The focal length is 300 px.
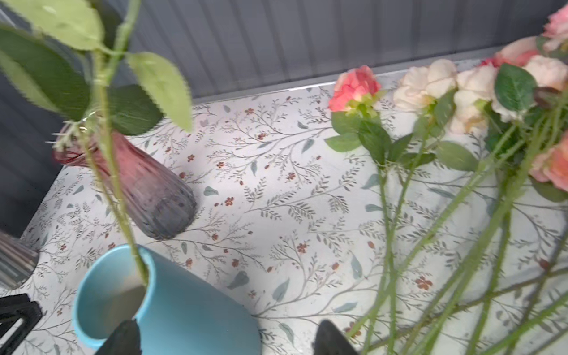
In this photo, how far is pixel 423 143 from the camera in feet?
1.456

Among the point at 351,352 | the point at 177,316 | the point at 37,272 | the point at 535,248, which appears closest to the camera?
the point at 351,352

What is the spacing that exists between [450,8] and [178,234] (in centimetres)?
53.2

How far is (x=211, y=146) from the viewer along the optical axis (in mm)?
578

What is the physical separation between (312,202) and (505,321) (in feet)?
0.747

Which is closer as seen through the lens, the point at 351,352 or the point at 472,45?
the point at 351,352

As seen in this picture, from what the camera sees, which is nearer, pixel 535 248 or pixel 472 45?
pixel 535 248

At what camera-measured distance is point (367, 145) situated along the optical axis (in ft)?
1.508

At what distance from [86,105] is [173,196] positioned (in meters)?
0.307

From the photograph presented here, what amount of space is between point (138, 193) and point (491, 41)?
0.584m

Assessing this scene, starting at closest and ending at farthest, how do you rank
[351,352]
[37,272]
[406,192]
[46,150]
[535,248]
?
[351,352] < [535,248] < [406,192] < [37,272] < [46,150]

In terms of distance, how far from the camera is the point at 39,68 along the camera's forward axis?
0.121 meters

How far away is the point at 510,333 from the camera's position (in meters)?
0.329

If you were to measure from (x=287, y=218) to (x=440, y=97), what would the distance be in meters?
0.258

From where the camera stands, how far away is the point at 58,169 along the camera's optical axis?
0.729m

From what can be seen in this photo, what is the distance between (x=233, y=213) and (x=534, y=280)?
351 mm

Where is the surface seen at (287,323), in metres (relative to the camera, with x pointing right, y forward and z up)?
(0.000, 0.376, -0.164)

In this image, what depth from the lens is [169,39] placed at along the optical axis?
1.921ft

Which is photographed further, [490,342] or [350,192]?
[350,192]

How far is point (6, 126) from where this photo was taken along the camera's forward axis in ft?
1.994

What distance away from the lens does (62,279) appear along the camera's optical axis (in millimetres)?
495

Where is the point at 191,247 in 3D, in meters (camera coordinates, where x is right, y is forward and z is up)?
(-0.151, 0.465, -0.103)

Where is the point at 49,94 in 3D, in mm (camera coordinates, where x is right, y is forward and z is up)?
(-113, 126, 37)
